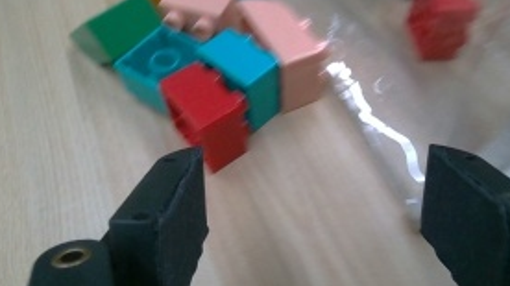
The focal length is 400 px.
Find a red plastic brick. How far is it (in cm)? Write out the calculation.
Location: (206, 111)
Endpoints: (182, 71), (239, 155)
Size in pixels = sqrt((239 - 182)^2 + (155 - 71)^2) = 102 px
Physical size: about 4.2 cm
Depth = focal length * physical size / size in pixels = 400 * 4.2 / 102 = 16.5 cm
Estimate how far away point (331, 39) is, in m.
0.217
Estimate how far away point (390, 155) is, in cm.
17.6
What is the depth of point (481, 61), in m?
0.206
